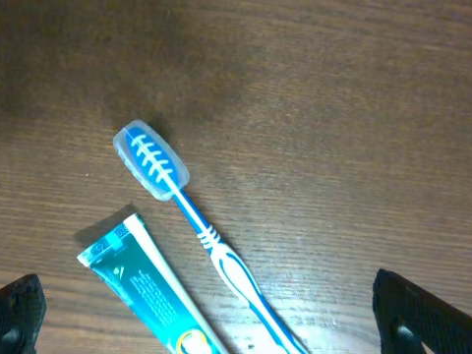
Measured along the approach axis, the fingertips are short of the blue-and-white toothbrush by two inches.
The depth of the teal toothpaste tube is six inches.
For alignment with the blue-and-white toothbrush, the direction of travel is left.
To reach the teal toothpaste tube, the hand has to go left.
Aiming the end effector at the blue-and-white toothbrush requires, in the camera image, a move up.
